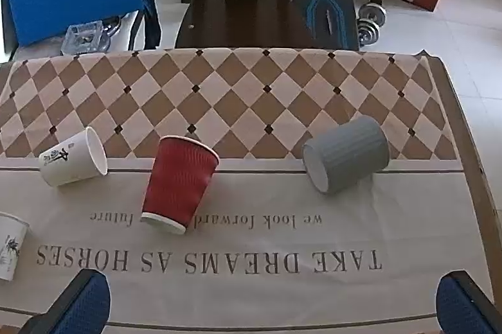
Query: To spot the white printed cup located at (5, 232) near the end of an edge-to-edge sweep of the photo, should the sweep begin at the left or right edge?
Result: Right
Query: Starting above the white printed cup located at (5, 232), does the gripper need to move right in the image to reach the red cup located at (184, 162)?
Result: Yes
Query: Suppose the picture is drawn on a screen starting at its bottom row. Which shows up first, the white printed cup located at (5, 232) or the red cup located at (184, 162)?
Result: The white printed cup
